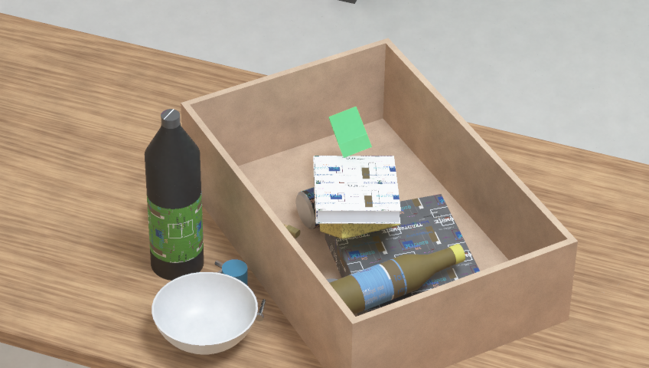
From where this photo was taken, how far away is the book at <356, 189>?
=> Approximately 11.1 feet.
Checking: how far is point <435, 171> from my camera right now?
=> That's 11.9 feet.
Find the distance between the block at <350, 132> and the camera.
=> It's 11.5 feet away.
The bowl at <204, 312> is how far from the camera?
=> The camera is 11.1 feet from the bowl at <204, 312>.
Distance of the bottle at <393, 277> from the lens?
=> 10.8 feet or so.
